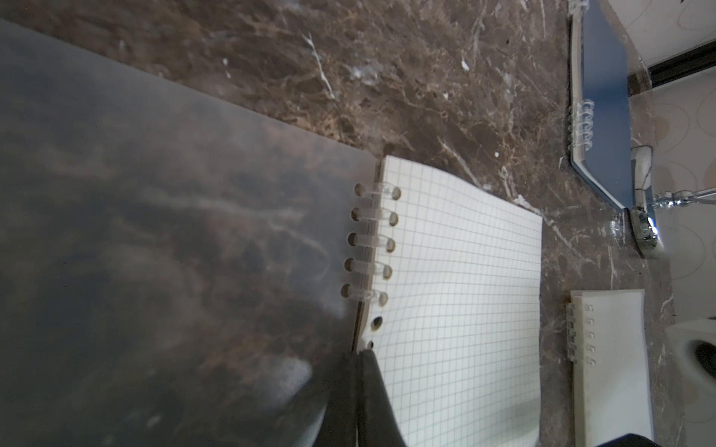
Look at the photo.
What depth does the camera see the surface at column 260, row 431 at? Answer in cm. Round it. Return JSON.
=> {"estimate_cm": 8}
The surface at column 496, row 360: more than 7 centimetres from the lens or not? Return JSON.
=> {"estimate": true}
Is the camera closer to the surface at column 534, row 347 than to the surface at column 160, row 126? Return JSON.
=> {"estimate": false}
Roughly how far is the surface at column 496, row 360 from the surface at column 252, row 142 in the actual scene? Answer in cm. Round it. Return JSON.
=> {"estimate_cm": 16}
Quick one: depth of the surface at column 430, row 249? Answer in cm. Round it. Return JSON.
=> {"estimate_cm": 12}
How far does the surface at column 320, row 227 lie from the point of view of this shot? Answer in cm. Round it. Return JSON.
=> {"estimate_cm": 10}
